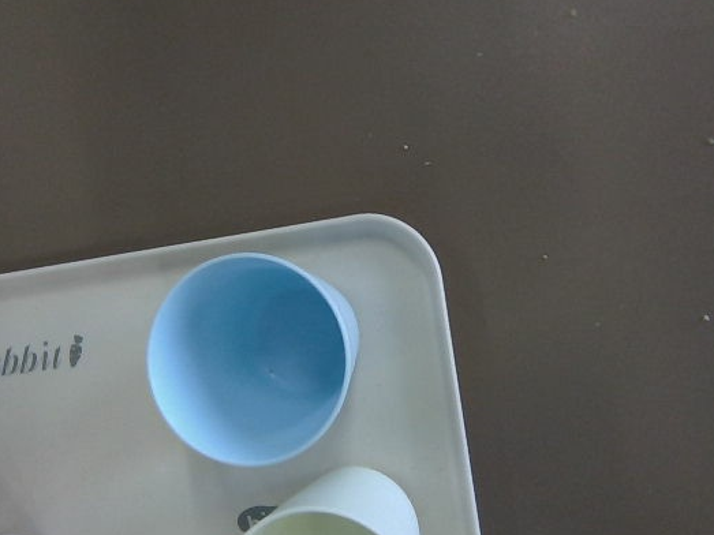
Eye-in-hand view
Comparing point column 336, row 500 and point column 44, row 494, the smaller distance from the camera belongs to point column 336, row 500.
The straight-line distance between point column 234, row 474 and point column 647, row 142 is 25.2 cm.
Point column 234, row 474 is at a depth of 31.7 cm.
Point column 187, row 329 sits 25.3 cm from the camera.
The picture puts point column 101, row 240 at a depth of 33.1 cm.
